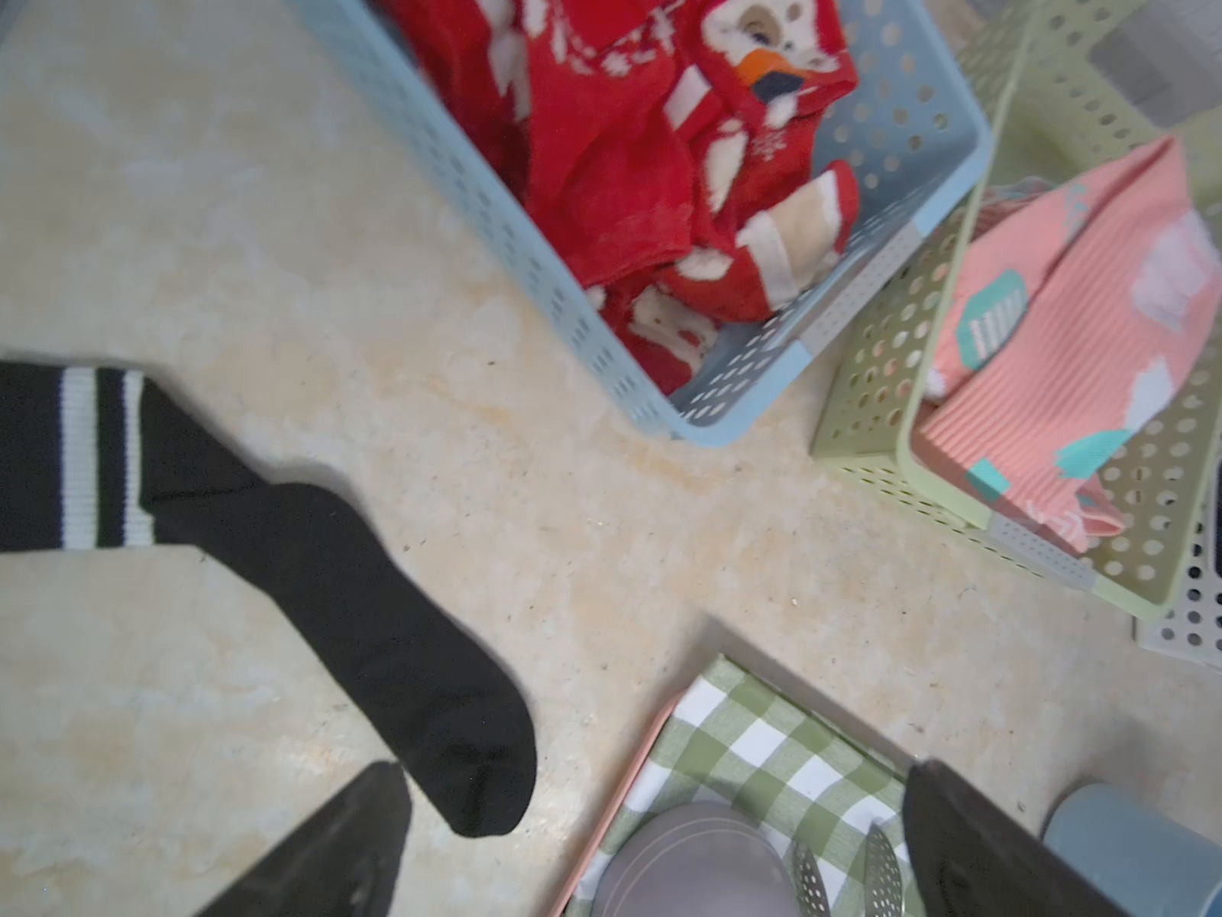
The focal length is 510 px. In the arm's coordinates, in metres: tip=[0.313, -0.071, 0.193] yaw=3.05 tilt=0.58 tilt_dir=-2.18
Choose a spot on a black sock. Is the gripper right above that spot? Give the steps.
Black sock: at (91, 466)
Spot straight below the gripper: (534, 601)
Gap right in the image ~ -0.177 m
Gap up in the image ~ 0.062 m
Image right, in the arm's axes = (cos(yaw), sin(yaw)) = (cos(3.05), sin(3.05)) = (-0.996, 0.091)
Image up, in the arm's axes = (-sin(yaw), cos(yaw)) = (-0.091, -0.996)
Move = gap right * image right + gap up * image up = -0.177 * (-0.996, 0.091) + 0.062 * (-0.091, -0.996) = (0.171, -0.078) m
Target = tip + move = (0.313, -0.071) + (0.171, -0.078) = (0.484, -0.149) m
Length of the move = sqrt(0.171**2 + (-0.078)**2) = 0.188 m
Lined up (within 0.02 m)? 0.188 >= 0.02, so no
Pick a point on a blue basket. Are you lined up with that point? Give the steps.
Blue basket: at (910, 131)
Spot straight below the gripper: (534, 601)
Gap right in the image ~ 0.179 m
Gap up in the image ~ 0.223 m
Image right, in the arm's axes = (cos(yaw), sin(yaw)) = (cos(3.05), sin(3.05)) = (-0.996, 0.091)
Image up, in the arm's axes = (-sin(yaw), cos(yaw)) = (-0.091, -0.996)
Move = gap right * image right + gap up * image up = 0.179 * (-0.996, 0.091) + 0.223 * (-0.091, -0.996) = (-0.199, -0.206) m
Target = tip + move = (0.313, -0.071) + (-0.199, -0.206) = (0.114, -0.277) m
Length of the move = sqrt((-0.199)**2 + (-0.206)**2) = 0.286 m
Lined up (within 0.02 m)? 0.286 >= 0.02, so no
